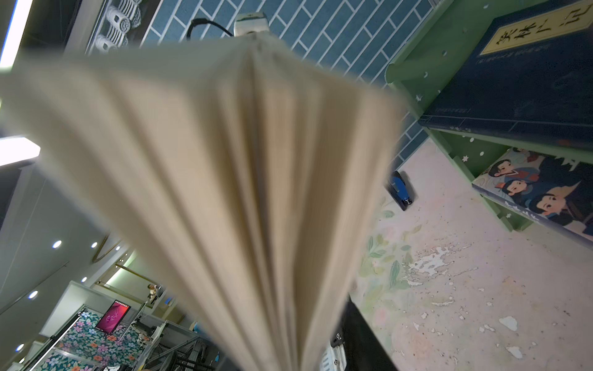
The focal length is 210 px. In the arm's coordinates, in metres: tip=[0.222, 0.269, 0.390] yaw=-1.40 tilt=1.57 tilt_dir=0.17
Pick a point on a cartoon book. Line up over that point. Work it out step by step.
Cartoon book: pixel (539, 192)
Spot straight below the gripper: below the image
Gap right in the image ≈ 0.177 m
Gap up in the image ≈ 0.155 m
Image right, in the arm's axes = (cos(yaw), sin(yaw)) = (cos(-1.40), sin(-1.40)) = (0.170, -0.985)
Image up, in the arm's axes = (-sin(yaw), cos(yaw)) = (0.985, 0.170)
Move = gap right × image right + gap up × image up = 0.177 × (0.170, -0.985) + 0.155 × (0.985, 0.170) = (0.183, -0.148) m
Goal = tip + move = (0.222, 0.269) + (0.183, -0.148) = (0.405, 0.121) m
Distance to move = √(0.183² + (-0.148)²) = 0.235 m
Lined up before moving (within 0.02 m)? 0.235 ≥ 0.02, so no
